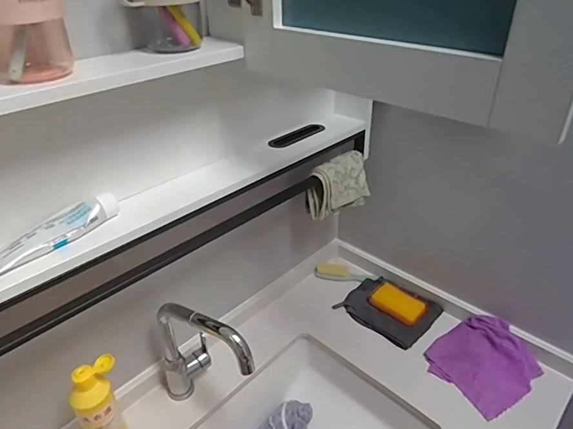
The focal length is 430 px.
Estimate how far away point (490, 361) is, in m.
0.80
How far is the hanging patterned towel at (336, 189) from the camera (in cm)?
86.7
